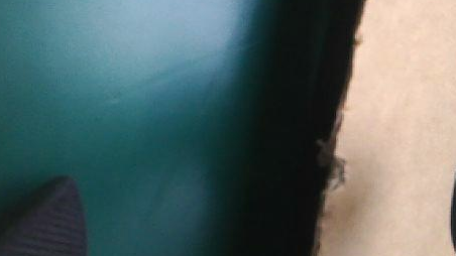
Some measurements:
fingertip-to-smooth teal-green cover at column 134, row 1 distance: 6.2cm
